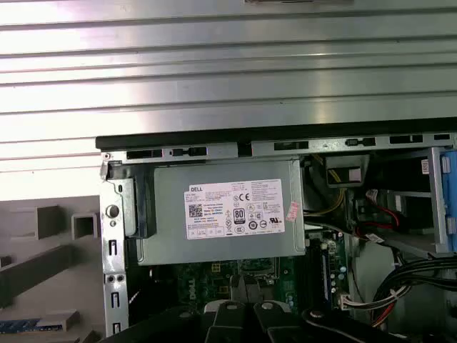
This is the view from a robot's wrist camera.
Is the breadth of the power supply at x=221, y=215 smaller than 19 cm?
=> Yes.
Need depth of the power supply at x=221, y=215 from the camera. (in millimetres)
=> 224 mm.
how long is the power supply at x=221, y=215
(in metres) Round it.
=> 0.12 m.
